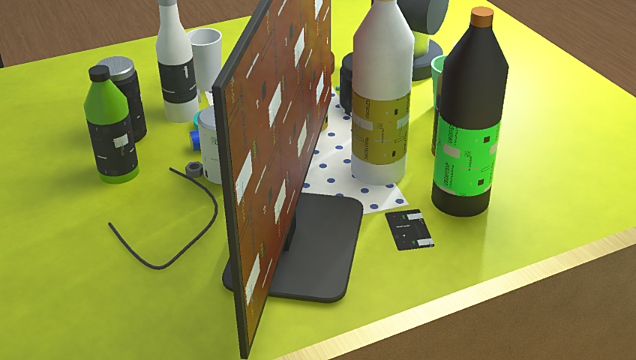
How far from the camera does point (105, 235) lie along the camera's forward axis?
116.8cm

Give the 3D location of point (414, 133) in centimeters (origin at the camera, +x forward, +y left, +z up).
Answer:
(137.2, -16.5, 8.0)

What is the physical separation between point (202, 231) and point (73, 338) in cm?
24.4

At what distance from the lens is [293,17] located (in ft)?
3.09

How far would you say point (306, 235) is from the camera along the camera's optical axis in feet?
3.75

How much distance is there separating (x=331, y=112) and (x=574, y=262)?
0.73 meters

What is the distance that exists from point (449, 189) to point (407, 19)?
1.364 ft

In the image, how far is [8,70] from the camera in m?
1.57

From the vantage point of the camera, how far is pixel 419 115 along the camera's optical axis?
4.653ft

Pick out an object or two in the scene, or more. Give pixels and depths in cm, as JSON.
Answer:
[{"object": "bottle", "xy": [110, 129], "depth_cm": 120.6}]

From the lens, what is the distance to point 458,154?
1.13m

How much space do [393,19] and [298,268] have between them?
36.8cm

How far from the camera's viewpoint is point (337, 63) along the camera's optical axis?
5.162 feet

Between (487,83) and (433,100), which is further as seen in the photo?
(433,100)

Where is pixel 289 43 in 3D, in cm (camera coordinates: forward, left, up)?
(93.6, 3.3, 15.9)

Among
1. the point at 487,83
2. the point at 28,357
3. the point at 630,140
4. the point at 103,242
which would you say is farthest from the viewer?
the point at 630,140

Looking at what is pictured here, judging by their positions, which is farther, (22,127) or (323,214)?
(22,127)

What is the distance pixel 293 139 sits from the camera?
3.339 feet
